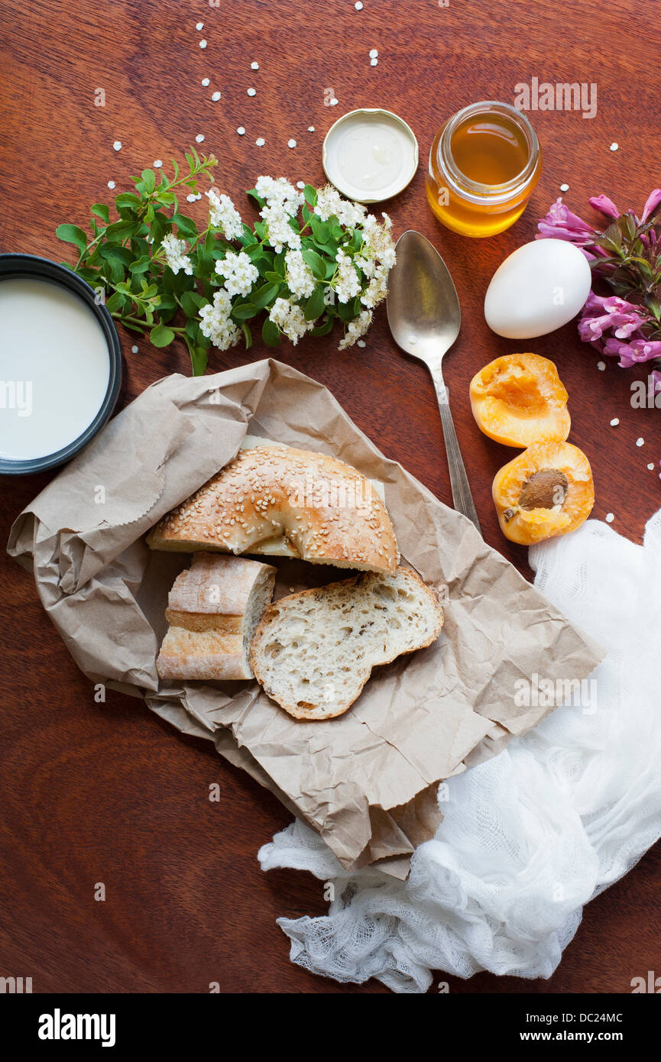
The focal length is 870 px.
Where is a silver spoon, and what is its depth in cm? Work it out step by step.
Pixel: (429, 335)
Edge pixels: (408, 231), (481, 533)
Size in the image = sqrt((481 - 408)**2 + (533 - 231)**2) = 311 px
Real size ~ 15.4 cm
Depth = focal length * real size / size in the image = 870 * 15.4 / 311 = 43.1 cm
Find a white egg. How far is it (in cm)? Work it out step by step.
Pixel: (536, 289)
Edge pixels: (489, 326), (582, 254)
Size in the image = sqrt((582 - 489)**2 + (326 - 254)**2) = 118 px
Real size ~ 5.6 cm
Depth = focal length * real size / size in the image = 870 * 5.6 / 118 = 41.3 cm
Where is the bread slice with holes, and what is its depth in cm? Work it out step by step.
Pixel: (341, 639)
Edge pixels: (258, 681), (432, 591)
Size in the image = sqrt((432 - 258)**2 + (681 - 591)**2) = 196 px
Real size ~ 9.6 cm
Depth = focal length * real size / size in the image = 870 * 9.6 / 196 = 42.6 cm
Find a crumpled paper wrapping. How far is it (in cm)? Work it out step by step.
Pixel: (241, 720)
Edge pixels: (76, 461), (497, 750)
Size in the image = sqrt((497 - 76)**2 + (750 - 461)**2) = 511 px
Real size ~ 23.8 cm
Depth = focal length * real size / size in the image = 870 * 23.8 / 511 = 40.5 cm
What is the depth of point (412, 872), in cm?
39.9
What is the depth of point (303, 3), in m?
0.43
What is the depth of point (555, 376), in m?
0.43
